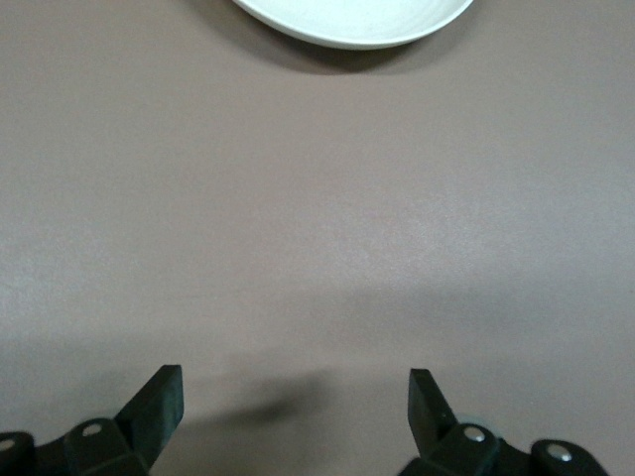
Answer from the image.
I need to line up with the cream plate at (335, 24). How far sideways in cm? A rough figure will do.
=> Approximately 2 cm right.
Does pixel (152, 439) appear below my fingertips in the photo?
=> Yes.
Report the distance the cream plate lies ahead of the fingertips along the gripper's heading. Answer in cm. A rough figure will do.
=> Approximately 8 cm.
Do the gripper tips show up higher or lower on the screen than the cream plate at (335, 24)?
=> The gripper tips are lower in the 2D image.
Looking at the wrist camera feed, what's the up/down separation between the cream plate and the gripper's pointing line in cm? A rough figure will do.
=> Move 19 cm up.
